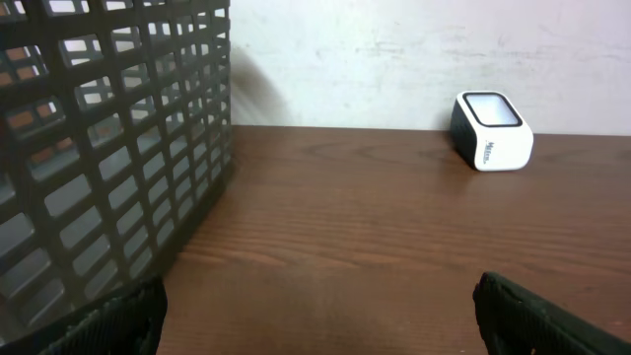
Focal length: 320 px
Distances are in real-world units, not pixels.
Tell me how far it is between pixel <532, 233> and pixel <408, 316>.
around 19.9 cm

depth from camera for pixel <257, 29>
around 53.3 cm

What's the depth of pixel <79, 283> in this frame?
around 19.2 cm

